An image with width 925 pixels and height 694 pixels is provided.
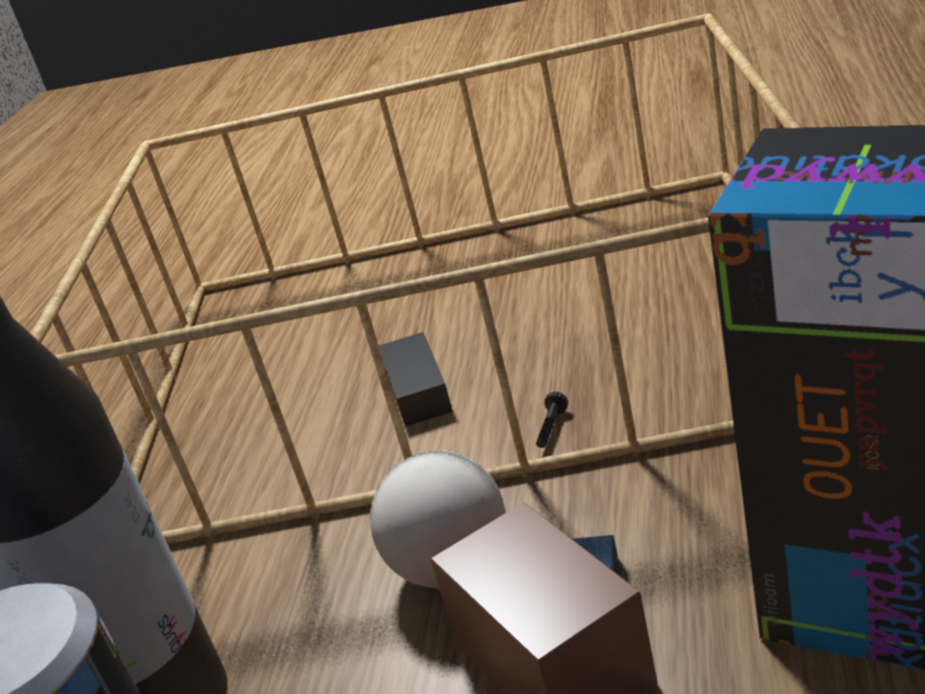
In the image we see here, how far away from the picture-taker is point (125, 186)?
675mm

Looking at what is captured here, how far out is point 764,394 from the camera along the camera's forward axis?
36.4cm

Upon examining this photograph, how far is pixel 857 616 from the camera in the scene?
0.40 m

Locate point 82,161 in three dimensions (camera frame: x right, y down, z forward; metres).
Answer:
(-0.361, -0.176, 1.097)

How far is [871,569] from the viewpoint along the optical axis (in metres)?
0.38

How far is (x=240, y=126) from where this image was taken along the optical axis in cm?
72.6

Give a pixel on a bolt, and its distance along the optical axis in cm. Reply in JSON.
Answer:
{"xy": [554, 408], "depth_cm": 56.7}

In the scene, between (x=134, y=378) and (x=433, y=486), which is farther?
(x=134, y=378)

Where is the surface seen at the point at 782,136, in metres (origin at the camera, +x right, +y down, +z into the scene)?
(0.103, -0.068, 0.371)

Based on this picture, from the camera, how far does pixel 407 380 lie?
60.1 cm

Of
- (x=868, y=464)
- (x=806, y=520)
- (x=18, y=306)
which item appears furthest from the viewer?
(x=18, y=306)

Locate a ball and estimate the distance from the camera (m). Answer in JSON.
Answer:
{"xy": [430, 511], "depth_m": 0.455}

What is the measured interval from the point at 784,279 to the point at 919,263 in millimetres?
38

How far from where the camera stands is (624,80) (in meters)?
0.96

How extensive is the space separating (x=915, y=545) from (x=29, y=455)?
0.29 m

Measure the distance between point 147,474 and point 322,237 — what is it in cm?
26.5

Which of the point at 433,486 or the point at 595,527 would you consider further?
the point at 595,527

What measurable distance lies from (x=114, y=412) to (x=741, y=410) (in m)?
0.42

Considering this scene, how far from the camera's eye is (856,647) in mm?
407
